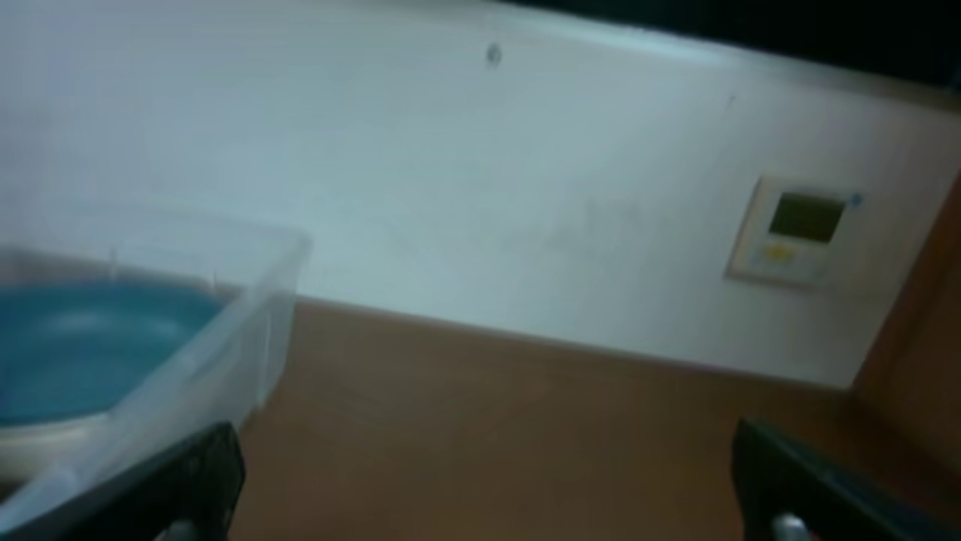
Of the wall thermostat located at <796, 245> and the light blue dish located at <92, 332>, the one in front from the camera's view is the light blue dish.
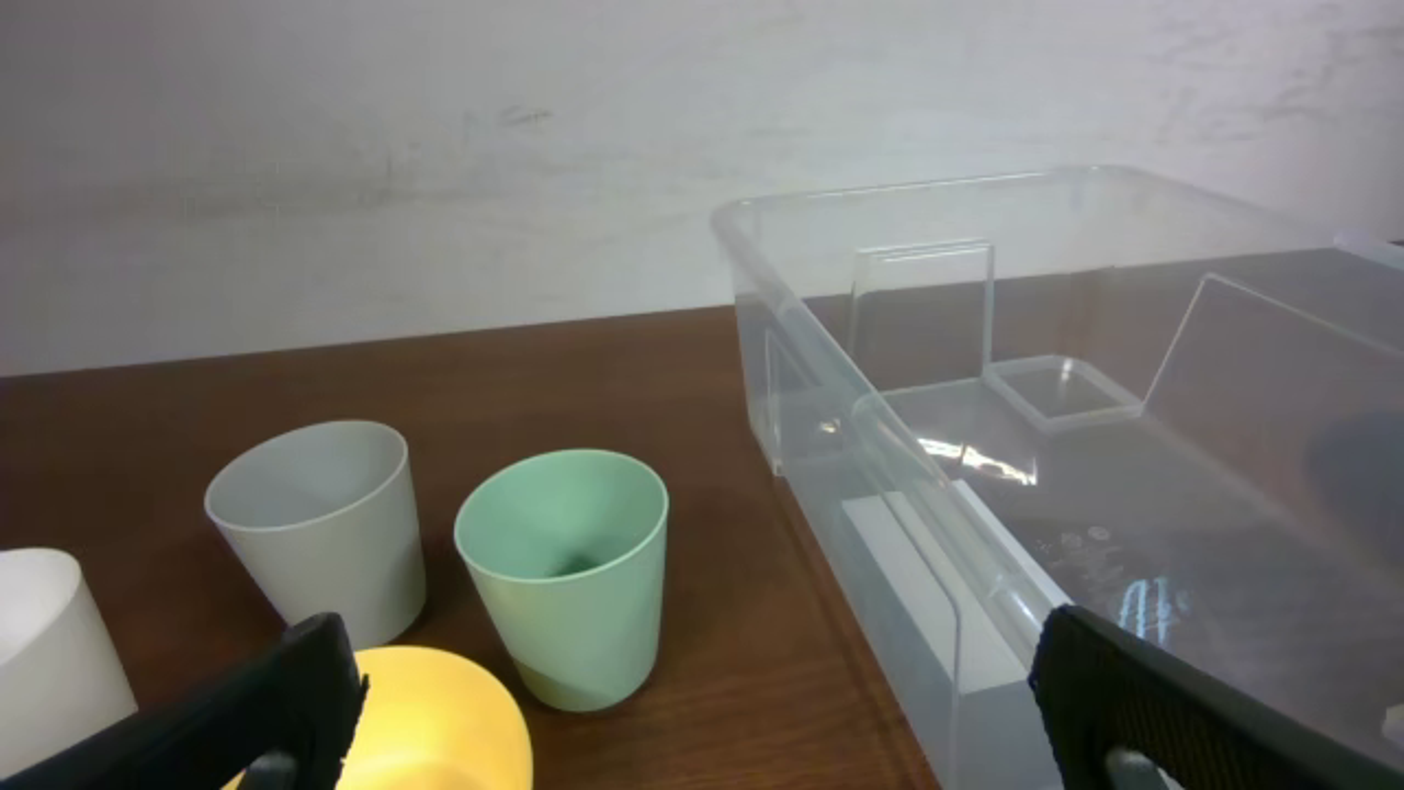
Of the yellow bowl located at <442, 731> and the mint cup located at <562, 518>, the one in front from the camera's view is the yellow bowl.
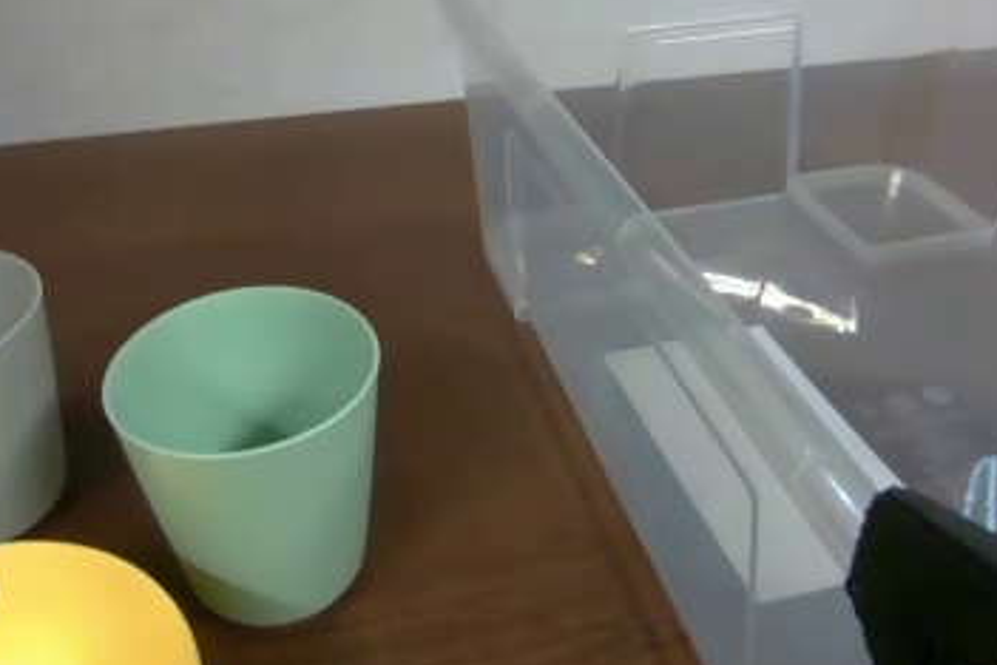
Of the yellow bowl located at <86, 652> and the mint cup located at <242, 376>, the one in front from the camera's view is the yellow bowl.
